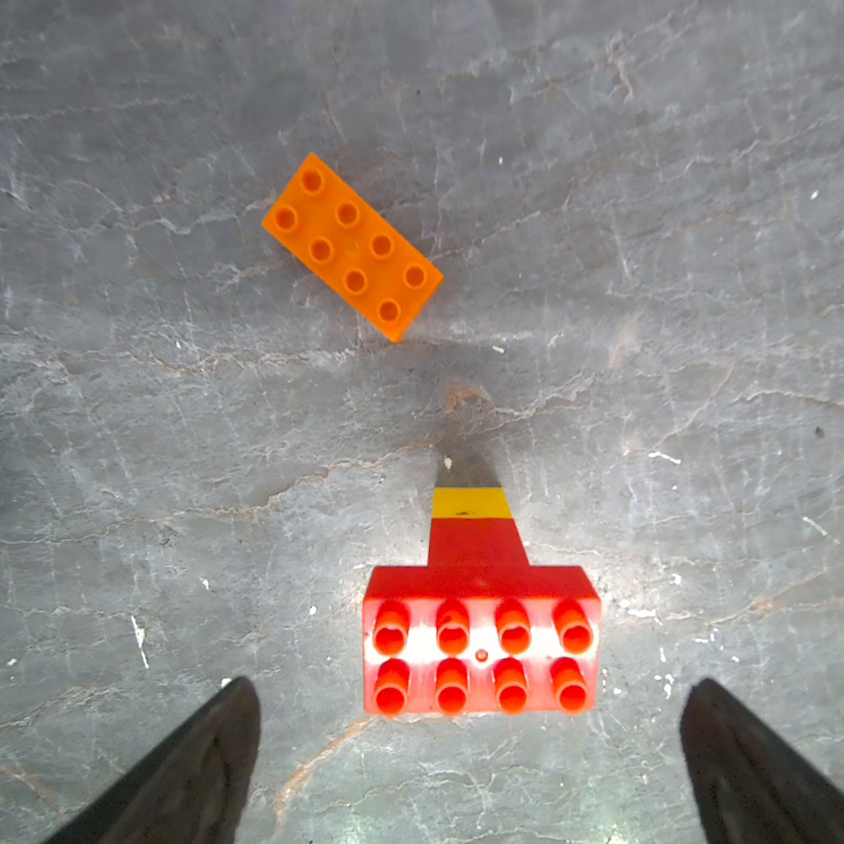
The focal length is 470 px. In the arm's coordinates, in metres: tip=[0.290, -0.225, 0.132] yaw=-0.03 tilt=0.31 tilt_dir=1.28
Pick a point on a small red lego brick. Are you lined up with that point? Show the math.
Small red lego brick: at (481, 628)
Going straight down, the gripper lands at: (465, 610)
Offset right in the image: about 0.004 m
Offset up in the image: about -0.005 m
Image right, in the arm's axes = (cos(yaw), sin(yaw)) = (cos(-0.03), sin(-0.03)) = (1.000, -0.030)
Image up, in the arm's axes = (-sin(yaw), cos(yaw)) = (0.030, 1.000)
Move = offset right * image right + offset up * image up = 0.004 * (1.000, -0.030) + (-0.005) * (0.030, 1.000) = (0.004, -0.005) m
Goal = tip + move = (0.290, -0.225) + (0.004, -0.005) = (0.294, -0.230) m
Length of the move = sqrt(0.004^2 + (-0.005)^2) = 0.006 m
Lined up (within 0.02 m)? 0.006 < 0.02, so yes
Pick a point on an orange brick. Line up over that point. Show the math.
Orange brick: at (321, 221)
Going straight down, the gripper lands at: (465, 610)
Offset right in the image: about -0.048 m
Offset up in the image: about 0.108 m
Image right, in the arm's axes = (cos(yaw), sin(yaw)) = (cos(-0.03), sin(-0.03)) = (1.000, -0.030)
Image up, in the arm's axes = (-sin(yaw), cos(yaw)) = (0.030, 1.000)
Move = offset right * image right + offset up * image up = -0.048 * (1.000, -0.030) + 0.108 * (0.030, 1.000) = (-0.045, 0.109) m
Goal = tip + move = (0.290, -0.225) + (-0.045, 0.109) = (0.245, -0.116) m
Length of the move = sqrt((-0.045)^2 + 0.109^2) = 0.118 m
Lined up before moving (within 0.02 m)? 0.118 >= 0.02, so no
